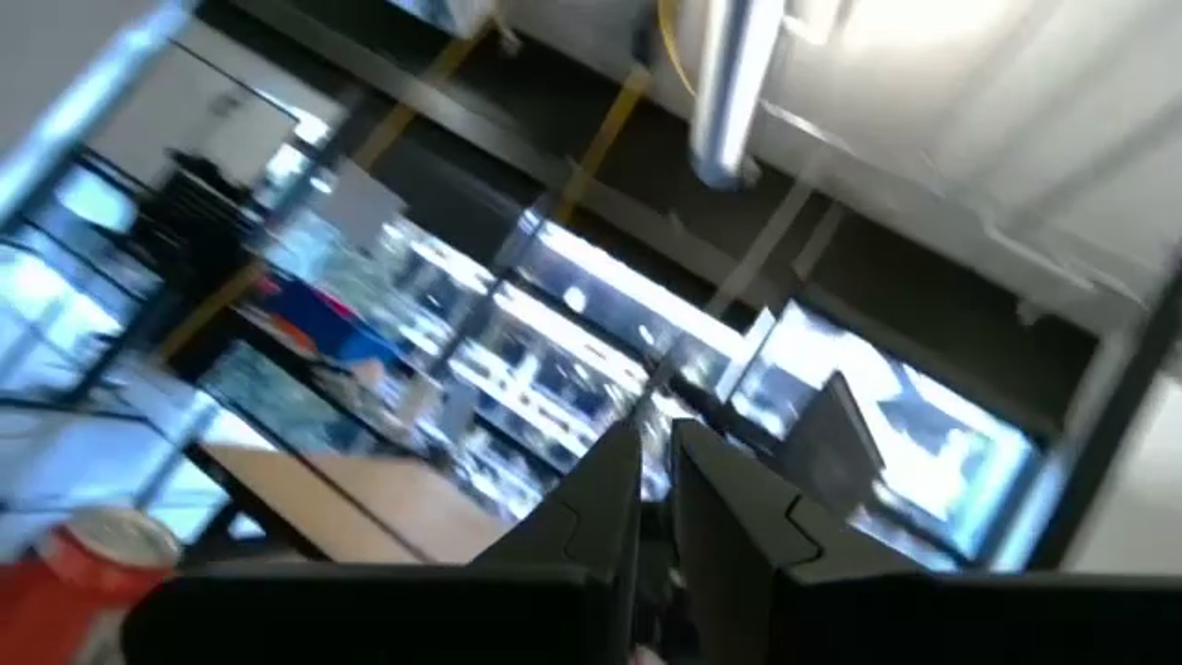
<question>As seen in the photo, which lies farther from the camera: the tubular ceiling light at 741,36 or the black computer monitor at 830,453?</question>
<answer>the tubular ceiling light</answer>
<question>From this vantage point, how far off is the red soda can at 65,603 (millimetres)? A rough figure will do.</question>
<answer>approx. 273 mm</answer>
